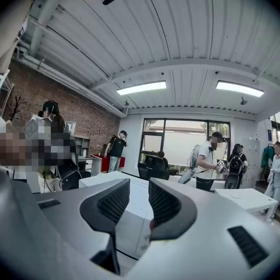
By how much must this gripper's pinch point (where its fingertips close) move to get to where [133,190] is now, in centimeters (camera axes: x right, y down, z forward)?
(-2.8, 18.9, 25.1)

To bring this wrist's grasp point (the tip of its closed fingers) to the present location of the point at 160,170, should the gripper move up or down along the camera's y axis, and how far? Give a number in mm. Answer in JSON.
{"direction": "down", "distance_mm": 354}

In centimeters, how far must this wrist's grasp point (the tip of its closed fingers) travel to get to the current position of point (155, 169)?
103.2

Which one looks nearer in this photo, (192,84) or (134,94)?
(192,84)

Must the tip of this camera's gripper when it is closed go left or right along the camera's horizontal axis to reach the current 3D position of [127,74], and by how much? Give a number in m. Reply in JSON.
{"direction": "left", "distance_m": 0.276}

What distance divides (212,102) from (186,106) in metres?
0.895

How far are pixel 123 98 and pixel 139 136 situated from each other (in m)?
1.619

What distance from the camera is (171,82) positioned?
5.651 ft

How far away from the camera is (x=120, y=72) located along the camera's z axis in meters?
1.588

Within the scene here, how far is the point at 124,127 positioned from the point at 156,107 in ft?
5.646

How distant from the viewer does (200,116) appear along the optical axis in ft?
8.377

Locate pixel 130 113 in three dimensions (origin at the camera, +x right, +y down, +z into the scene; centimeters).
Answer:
(-43.2, -119.2, 359.9)

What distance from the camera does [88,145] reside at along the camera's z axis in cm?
247.3

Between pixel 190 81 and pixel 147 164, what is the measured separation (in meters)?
2.060

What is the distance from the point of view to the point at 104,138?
3130 millimetres

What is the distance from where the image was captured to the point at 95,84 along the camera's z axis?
1.946 m

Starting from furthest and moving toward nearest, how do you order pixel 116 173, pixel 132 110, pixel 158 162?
pixel 132 110, pixel 158 162, pixel 116 173

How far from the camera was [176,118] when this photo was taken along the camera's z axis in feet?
10.219

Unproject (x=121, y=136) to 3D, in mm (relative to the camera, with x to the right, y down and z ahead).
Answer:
(-602, -134, 2678)

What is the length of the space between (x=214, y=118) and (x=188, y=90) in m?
1.624

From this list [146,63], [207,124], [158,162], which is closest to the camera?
[158,162]

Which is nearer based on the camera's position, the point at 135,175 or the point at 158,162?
the point at 158,162

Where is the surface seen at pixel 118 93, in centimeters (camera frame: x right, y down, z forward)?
(-72.6, -154.1, 250.5)

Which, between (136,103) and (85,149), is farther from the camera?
(136,103)

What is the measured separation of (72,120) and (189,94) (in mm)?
3398

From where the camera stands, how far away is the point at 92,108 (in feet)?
8.118

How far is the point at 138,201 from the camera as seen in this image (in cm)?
27.3
